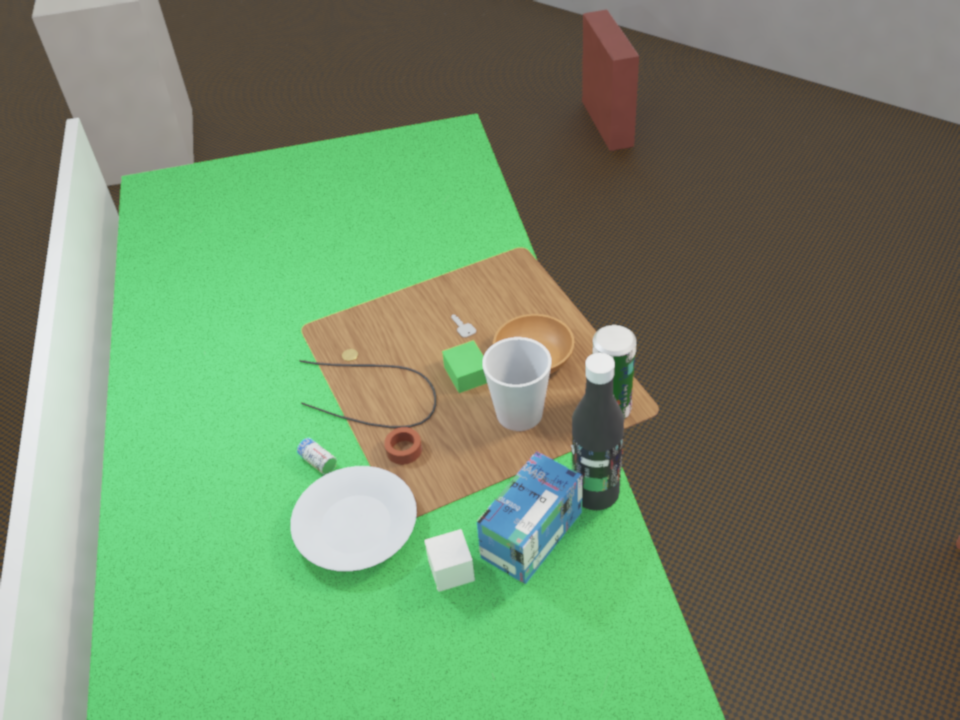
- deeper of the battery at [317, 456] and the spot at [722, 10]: spot at [722, 10]
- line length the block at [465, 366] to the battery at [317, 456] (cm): 24
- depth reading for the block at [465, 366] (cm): 135
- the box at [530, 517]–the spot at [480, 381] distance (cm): 29
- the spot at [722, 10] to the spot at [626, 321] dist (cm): 144
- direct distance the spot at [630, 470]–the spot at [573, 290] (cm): 63
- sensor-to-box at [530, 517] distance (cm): 112
